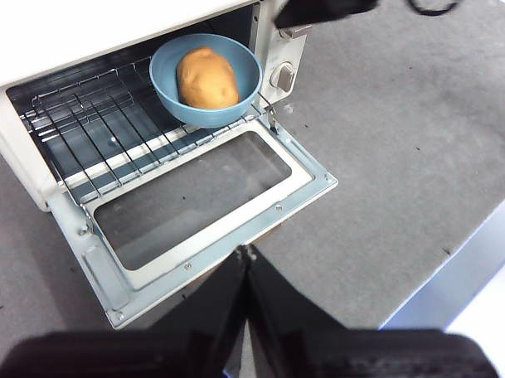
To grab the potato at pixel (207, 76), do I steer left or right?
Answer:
left
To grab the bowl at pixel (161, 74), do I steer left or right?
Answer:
left
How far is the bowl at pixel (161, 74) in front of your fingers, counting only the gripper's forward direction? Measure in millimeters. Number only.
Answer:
324
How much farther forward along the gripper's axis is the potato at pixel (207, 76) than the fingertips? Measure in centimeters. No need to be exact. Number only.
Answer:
30
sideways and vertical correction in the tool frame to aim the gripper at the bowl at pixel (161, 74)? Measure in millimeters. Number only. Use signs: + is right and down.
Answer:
[-94, -36]
